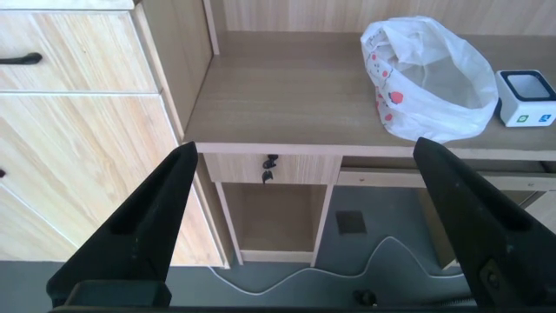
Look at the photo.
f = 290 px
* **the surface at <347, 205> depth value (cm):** 120.8
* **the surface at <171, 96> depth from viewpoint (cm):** 49.2
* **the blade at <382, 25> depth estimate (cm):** not visible
